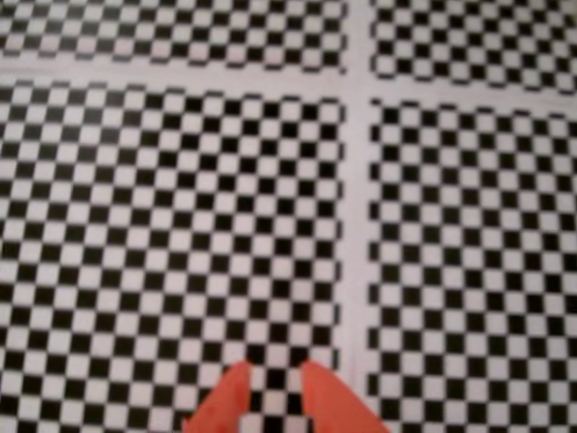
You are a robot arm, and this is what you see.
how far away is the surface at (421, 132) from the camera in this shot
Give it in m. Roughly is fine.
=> The camera is 0.11m from the surface at (421, 132).
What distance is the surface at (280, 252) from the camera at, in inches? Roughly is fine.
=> It's about 4in away.
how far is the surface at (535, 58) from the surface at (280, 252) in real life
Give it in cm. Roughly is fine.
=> roughly 12cm
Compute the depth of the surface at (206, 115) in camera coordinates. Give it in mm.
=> Close to 109mm.
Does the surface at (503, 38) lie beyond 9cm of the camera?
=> yes
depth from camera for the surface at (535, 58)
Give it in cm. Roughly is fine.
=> 11cm.
